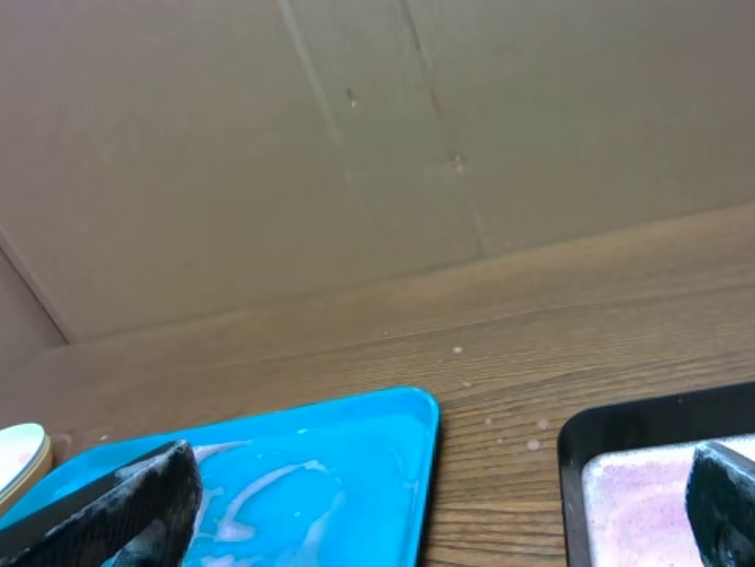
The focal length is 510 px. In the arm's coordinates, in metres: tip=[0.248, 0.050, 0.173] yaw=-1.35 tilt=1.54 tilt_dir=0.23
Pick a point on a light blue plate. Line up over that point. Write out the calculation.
Light blue plate: at (313, 470)
Going straight down, the gripper lands: below the picture
Offset right in the picture ≈ -0.170 m
Offset up in the picture ≈ 0.217 m
Picture right, in the arm's axes = (cos(yaw), sin(yaw)) = (cos(-1.35), sin(-1.35)) = (0.219, -0.976)
Picture up, in the arm's axes = (-sin(yaw), cos(yaw)) = (0.976, 0.219)
Move = offset right × picture right + offset up × picture up = -0.170 × (0.219, -0.976) + 0.217 × (0.976, 0.219) = (0.175, 0.213) m
Goal = tip + move = (0.248, 0.050) + (0.175, 0.213) = (0.423, 0.263) m
Distance to move = √(0.175² + 0.213²) = 0.276 m
Lined up to begin with (within 0.02 m)? 0.276 ≥ 0.02, so no
